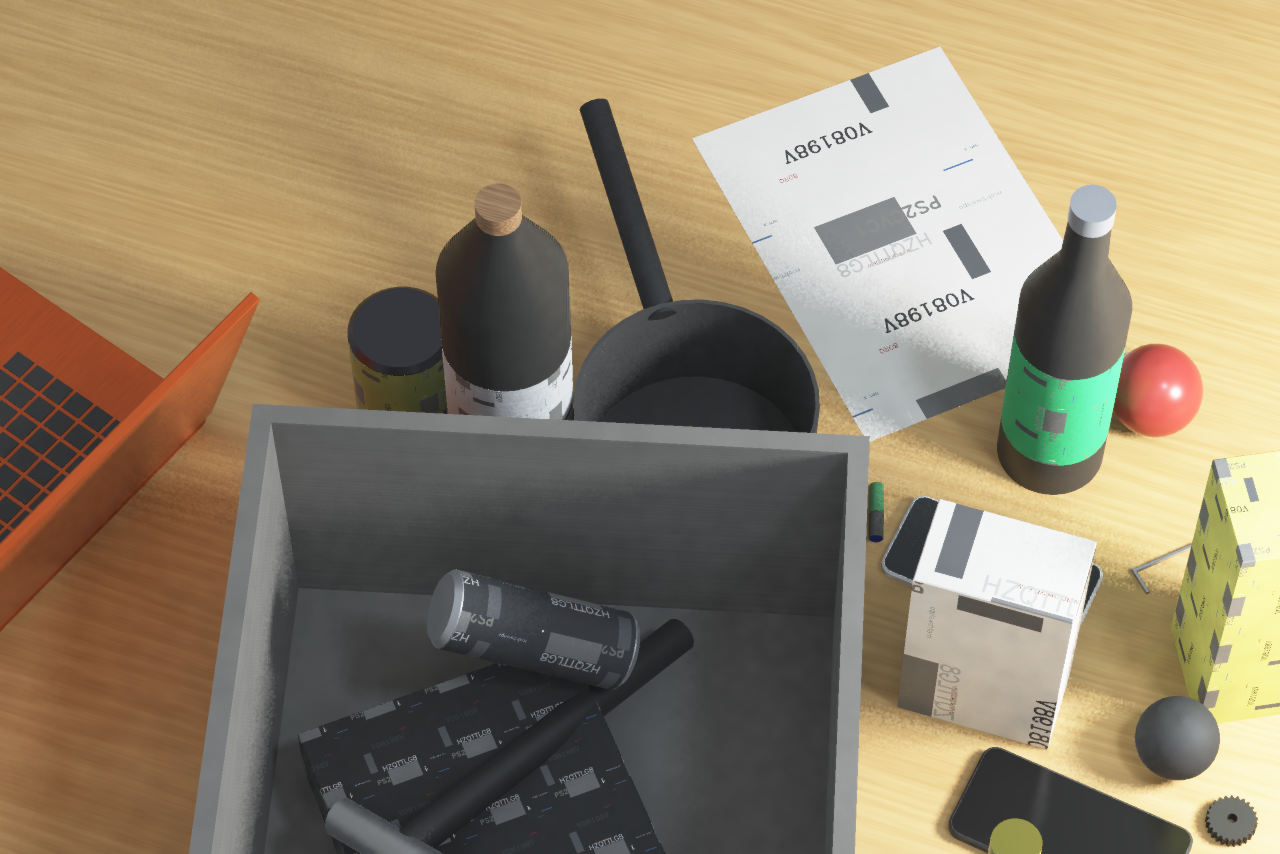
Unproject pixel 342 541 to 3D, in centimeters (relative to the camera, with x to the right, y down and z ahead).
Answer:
(-20.3, 7.8, 247.7)

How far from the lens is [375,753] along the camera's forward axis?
240.6 cm

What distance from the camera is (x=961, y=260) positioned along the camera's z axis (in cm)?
268.5

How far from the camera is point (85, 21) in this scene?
9.208 feet

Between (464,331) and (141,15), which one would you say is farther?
(141,15)

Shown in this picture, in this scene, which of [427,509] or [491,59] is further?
[491,59]

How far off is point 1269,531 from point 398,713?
1.919 feet

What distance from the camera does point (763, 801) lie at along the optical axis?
2.447m

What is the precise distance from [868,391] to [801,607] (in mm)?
194

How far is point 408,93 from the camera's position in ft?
9.083

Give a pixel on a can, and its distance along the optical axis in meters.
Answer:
(398, 352), 2.512 meters

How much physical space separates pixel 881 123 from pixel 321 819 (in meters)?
0.705

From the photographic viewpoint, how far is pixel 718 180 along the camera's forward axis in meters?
2.724

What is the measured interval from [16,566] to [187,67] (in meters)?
0.551

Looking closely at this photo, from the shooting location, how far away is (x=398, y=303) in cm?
253.4

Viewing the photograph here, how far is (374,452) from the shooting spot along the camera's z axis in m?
2.376

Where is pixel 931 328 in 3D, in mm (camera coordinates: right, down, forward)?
(213, -72, 2653)

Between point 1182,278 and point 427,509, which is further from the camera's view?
point 1182,278
